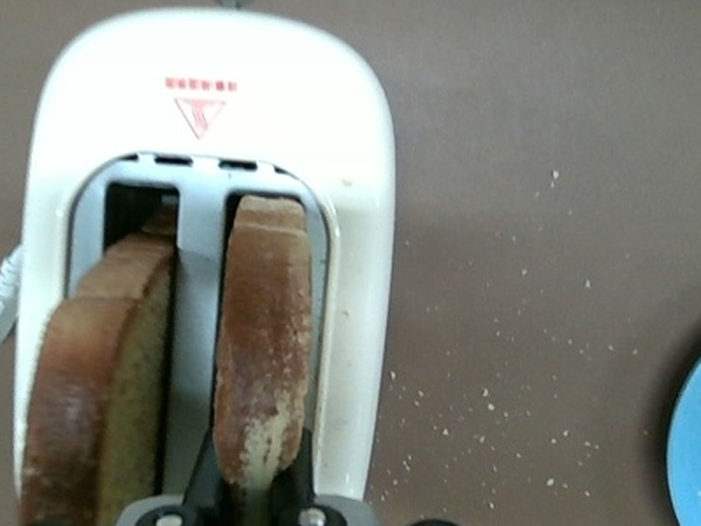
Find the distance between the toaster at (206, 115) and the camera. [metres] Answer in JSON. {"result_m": 0.218}
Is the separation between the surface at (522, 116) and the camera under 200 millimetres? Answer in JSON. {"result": false}
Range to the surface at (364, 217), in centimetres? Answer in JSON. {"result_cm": 22.6}
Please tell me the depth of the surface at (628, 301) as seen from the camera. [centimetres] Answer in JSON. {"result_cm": 39.9}
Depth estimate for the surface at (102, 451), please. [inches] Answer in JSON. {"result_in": 6.7}
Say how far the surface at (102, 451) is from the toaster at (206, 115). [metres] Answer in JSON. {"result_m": 0.108}
